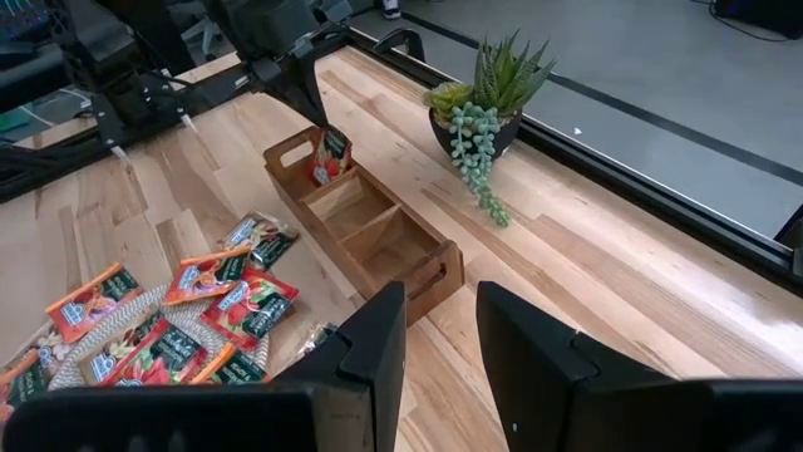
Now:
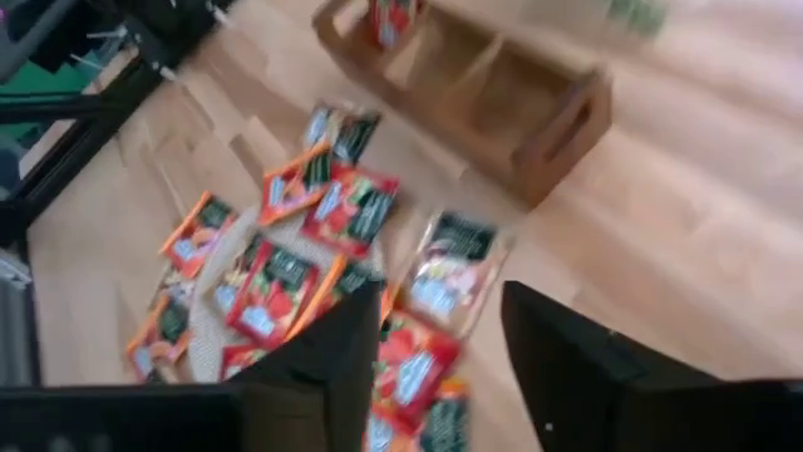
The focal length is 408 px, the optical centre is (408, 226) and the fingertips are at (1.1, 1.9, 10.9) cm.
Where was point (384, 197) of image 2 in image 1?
[282, 303]
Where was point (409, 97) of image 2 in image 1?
[323, 228]
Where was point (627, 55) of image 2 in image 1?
[484, 236]
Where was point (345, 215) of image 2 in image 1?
[245, 310]
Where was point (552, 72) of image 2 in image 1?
[430, 235]
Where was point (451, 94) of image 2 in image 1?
[354, 234]
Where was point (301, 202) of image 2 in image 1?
[209, 292]
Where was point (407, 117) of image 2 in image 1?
[318, 243]
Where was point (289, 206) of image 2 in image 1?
[196, 293]
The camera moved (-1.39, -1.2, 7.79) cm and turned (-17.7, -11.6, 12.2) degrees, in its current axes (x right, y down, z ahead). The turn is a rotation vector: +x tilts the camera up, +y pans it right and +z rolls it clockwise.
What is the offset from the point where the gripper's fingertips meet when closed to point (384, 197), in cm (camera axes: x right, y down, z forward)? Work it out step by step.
In image 1: (282, 303)
Lens distortion: small
Corrected for the turn = (282, 303) rotated by (17.7, 11.6, -12.2) degrees = (374, 191)
Disparity in x = 374 - 384 = -10 px
Pixels from centre = 374 - 408 = -34 px
Depth = (focal length * move right - pixels from centre * move ahead) / disparity = (408 * (-1.39) - (-34) * 7.79) / (-10) = (-567.12 - (-264.86)) / (-10) = -302.26 / (-10) = 30.2 cm
Right of the camera = (x - centre x) * depth / focal length = (384 - 408) * 30.2 / 408 = -1.8 cm
Down from the camera = (y - centre y) * depth / focal length = (197 - 226) * 30.2 / 408 = -2.1 cm
Offset = (right, down, depth) - fingertips = (-1.8, -2.1, 30.2) - (1.1, 1.9, 10.9) = (-2.9, -4.0, 19.3) cm
Between the fingers? no
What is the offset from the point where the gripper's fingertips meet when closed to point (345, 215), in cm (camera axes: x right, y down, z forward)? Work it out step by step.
In image 1: (245, 310)
Lens distortion: small, but the point shifts too little to triangulate reliably
Estimated depth ~ 31.6 cm
Right of the camera = (x - centre x) * depth / focal length = (345 - 408) * 31.6 / 408 = -4.9 cm
Down from the camera = (y - centre y) * depth / focal length = (215 - 226) * 31.6 / 408 = -0.9 cm
Offset = (right, down, depth) - fingertips = (-4.9, -0.9, 31.6) - (1.1, 1.9, 10.9) = (-6.0, -2.8, 20.7) cm
Between the fingers? no
